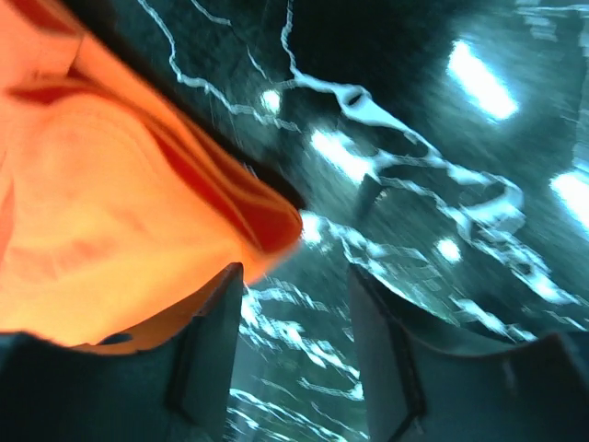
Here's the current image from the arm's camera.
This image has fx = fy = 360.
- left or right from the fingertips to the orange cloth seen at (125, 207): left
- end effector approach offset of the orange cloth: 3.0 centimetres
